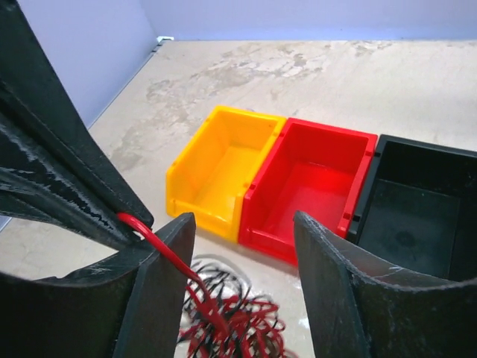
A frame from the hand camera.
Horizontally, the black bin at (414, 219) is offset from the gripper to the right.
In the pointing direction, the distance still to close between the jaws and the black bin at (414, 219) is 0.117 m.
